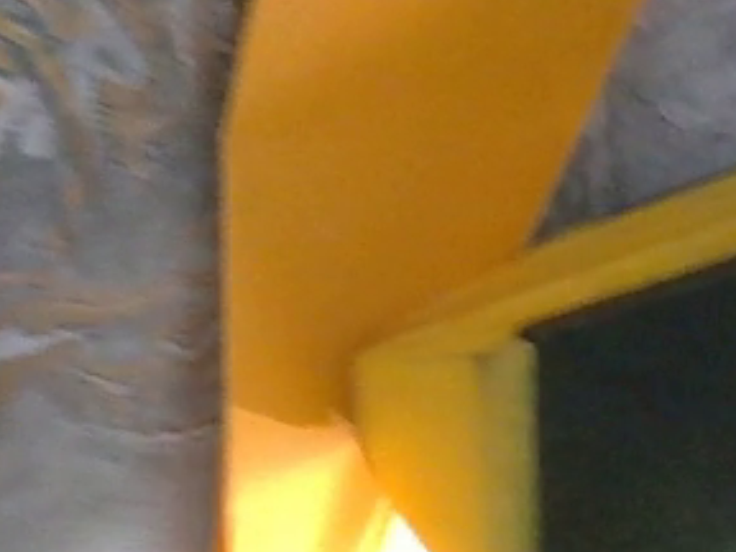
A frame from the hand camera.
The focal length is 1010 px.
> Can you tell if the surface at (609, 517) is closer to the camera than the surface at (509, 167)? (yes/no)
Yes.
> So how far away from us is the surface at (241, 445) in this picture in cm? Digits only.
12.2
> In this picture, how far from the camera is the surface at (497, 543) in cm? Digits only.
9.6
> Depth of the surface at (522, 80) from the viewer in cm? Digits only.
13.8
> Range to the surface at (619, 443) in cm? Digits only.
8.8
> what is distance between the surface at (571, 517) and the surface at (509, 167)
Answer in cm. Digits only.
6.0
